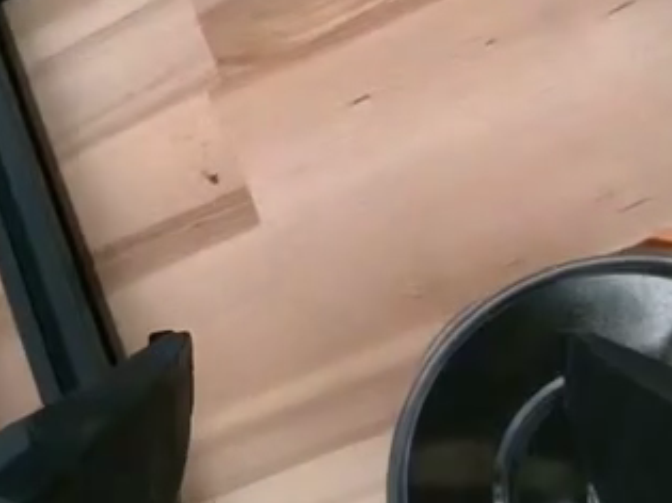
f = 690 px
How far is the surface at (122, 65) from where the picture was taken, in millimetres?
218
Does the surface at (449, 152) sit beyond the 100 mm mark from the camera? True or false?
true
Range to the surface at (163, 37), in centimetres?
21.7
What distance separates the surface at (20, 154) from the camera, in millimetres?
201
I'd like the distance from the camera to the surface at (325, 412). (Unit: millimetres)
197
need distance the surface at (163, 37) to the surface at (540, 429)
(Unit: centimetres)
16.1
